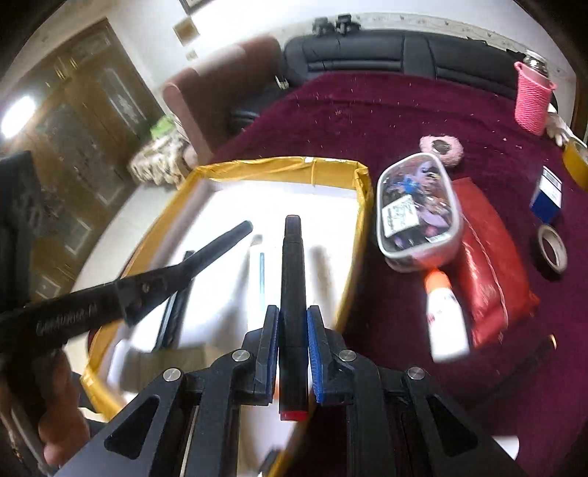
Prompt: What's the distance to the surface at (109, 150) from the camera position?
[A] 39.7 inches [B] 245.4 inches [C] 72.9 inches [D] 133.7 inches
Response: [C]

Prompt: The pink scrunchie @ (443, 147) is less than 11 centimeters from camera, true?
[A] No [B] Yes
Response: [A]

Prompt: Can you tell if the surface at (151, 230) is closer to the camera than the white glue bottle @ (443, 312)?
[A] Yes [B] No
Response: [B]

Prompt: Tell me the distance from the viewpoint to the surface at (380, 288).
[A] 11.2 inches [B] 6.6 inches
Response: [B]

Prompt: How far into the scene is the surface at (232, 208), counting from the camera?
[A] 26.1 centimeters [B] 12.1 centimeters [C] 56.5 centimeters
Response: [A]

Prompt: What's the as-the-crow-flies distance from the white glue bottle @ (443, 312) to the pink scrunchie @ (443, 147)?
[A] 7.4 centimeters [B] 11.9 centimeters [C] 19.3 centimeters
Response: [C]

